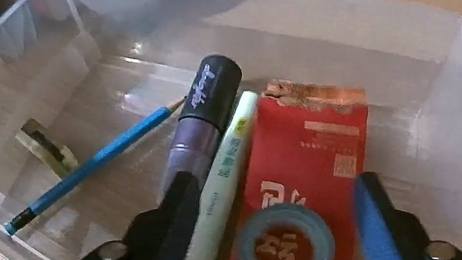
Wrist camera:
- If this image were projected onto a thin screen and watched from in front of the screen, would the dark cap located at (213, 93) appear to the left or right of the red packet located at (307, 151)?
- Left
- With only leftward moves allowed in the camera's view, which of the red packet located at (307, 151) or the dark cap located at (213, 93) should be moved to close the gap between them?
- The red packet
